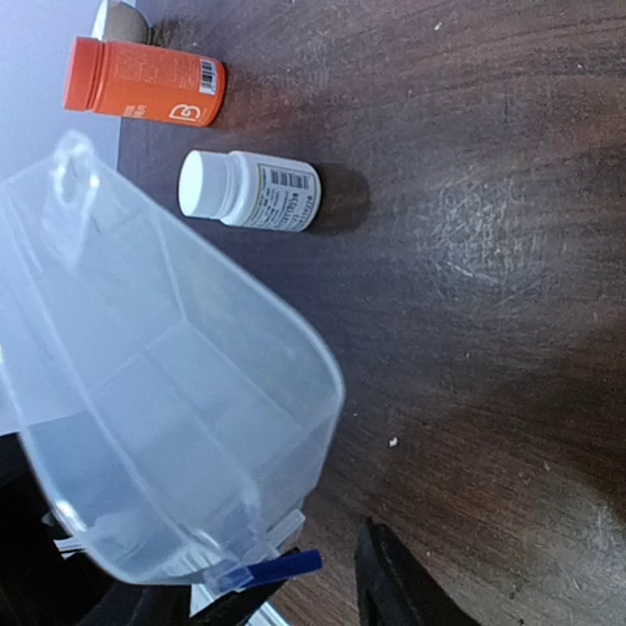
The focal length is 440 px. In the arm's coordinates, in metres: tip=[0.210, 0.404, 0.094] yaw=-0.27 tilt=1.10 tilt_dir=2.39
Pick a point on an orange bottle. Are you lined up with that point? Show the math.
Orange bottle: at (121, 78)
Spot straight below the gripper: (477, 469)
Gap right in the image ≈ -0.175 m
Gap up in the image ≈ 0.205 m
Image right, in the arm's axes = (cos(yaw), sin(yaw)) = (cos(-0.27), sin(-0.27)) = (0.964, -0.267)
Image up, in the arm's axes = (-sin(yaw), cos(yaw)) = (0.267, 0.964)
Move = gap right × image right + gap up × image up = -0.175 × (0.964, -0.267) + 0.205 × (0.267, 0.964) = (-0.114, 0.244) m
Goal = tip + move = (0.210, 0.404) + (-0.114, 0.244) = (0.096, 0.648) m
Length of the move = √((-0.114)² + 0.244²) = 0.269 m
Lined up (within 0.02 m)? 0.269 ≥ 0.02, so no
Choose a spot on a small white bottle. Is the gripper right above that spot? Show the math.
Small white bottle: at (249, 189)
Spot straight below the gripper: (477, 469)
Gap right in the image ≈ -0.078 m
Gap up in the image ≈ 0.106 m
Image right, in the arm's axes = (cos(yaw), sin(yaw)) = (cos(-0.27), sin(-0.27)) = (0.964, -0.267)
Image up, in the arm's axes = (-sin(yaw), cos(yaw)) = (0.267, 0.964)
Move = gap right × image right + gap up × image up = -0.078 × (0.964, -0.267) + 0.106 × (0.267, 0.964) = (-0.047, 0.123) m
Goal = tip + move = (0.210, 0.404) + (-0.047, 0.123) = (0.163, 0.527) m
Length of the move = √((-0.047)² + 0.123²) = 0.132 m
Lined up (within 0.02 m)? 0.132 ≥ 0.02, so no
